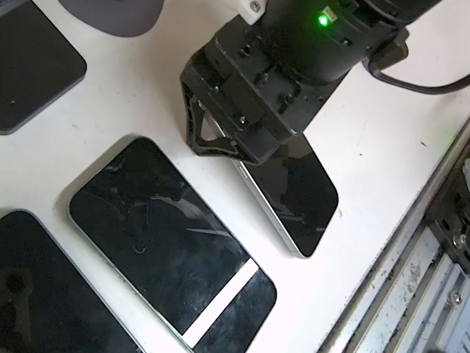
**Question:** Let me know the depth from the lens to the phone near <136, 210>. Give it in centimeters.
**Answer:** It's 25.3 centimeters away.

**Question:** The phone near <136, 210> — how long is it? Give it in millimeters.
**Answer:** Around 144 millimeters long.

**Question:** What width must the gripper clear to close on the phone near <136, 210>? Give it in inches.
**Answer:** I'd put it at 2.7 inches.

